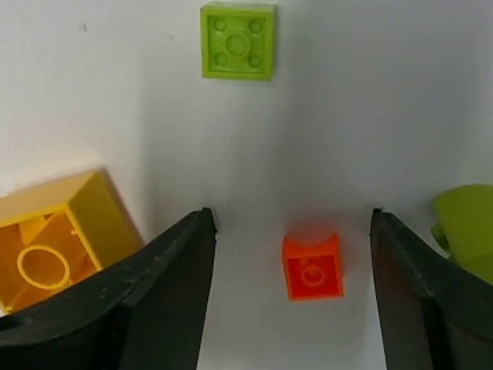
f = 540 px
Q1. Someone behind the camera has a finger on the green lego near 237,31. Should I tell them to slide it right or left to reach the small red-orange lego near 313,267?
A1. Right.

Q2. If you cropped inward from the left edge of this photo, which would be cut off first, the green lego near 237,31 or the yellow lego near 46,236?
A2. The yellow lego.

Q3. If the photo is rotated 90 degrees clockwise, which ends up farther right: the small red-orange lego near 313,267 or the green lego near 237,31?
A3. The green lego.

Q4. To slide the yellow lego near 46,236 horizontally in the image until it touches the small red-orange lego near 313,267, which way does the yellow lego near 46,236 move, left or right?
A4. Right.

